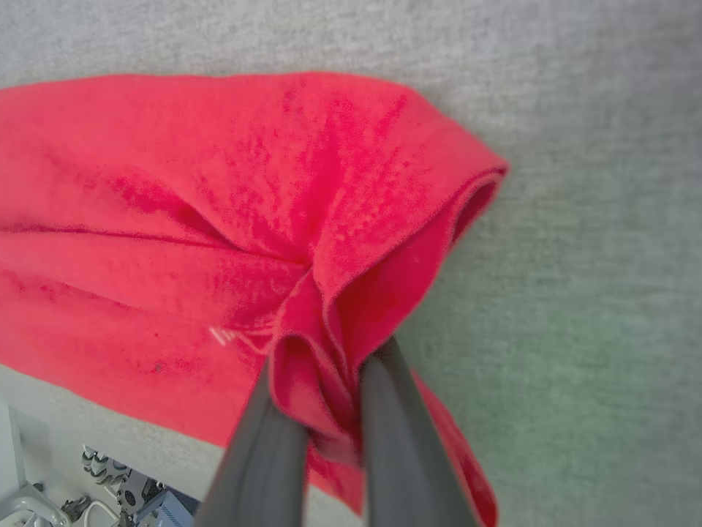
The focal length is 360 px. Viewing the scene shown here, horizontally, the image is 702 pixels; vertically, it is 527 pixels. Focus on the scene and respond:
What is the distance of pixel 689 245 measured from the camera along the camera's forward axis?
0.075 meters

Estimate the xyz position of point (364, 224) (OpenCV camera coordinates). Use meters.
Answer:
(0.003, -0.009, 0.081)

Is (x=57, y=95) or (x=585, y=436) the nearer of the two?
(x=585, y=436)

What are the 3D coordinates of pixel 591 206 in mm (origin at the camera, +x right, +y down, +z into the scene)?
(52, -13, 79)

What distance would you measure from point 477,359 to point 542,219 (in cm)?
3.8

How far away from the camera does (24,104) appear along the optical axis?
13.0 cm

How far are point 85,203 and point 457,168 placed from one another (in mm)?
135

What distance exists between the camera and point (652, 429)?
84 mm

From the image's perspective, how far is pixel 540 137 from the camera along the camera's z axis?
0.262ft

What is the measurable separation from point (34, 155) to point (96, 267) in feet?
0.192

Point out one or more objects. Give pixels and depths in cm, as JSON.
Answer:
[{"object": "garment", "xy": [191, 184], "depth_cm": 10.8}]

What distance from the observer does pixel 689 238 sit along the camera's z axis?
0.075 metres

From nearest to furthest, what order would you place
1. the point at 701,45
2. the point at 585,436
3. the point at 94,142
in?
the point at 701,45 < the point at 585,436 < the point at 94,142

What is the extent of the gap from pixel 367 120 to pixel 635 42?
56mm

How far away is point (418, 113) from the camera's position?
0.081m

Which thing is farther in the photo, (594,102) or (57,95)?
(57,95)

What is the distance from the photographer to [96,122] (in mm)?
117

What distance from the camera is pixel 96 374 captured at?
14.7cm
